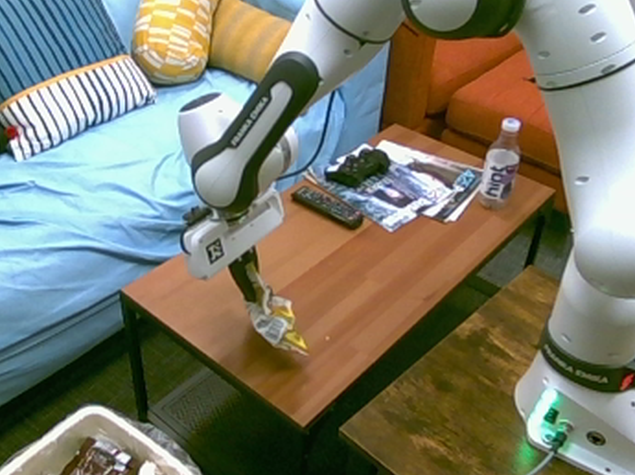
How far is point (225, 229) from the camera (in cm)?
111.7
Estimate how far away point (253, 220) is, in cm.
116.1
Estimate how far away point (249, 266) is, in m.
1.179
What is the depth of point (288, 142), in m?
1.026
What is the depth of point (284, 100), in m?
0.882
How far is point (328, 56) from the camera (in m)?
0.863
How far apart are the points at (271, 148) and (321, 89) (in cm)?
9.8
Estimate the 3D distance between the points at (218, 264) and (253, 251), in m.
0.086
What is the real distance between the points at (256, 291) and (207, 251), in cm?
14.8
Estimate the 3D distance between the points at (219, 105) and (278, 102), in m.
0.178
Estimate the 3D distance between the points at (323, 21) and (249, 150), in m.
0.184
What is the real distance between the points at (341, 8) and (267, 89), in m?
0.130
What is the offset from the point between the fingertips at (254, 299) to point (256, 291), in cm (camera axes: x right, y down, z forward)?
0.3, -1.4, -1.2
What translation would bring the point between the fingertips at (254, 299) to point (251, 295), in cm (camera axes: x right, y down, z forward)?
-0.6, -0.8, -1.8
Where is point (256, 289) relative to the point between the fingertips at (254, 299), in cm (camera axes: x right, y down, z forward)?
0.3, -1.7, -1.4
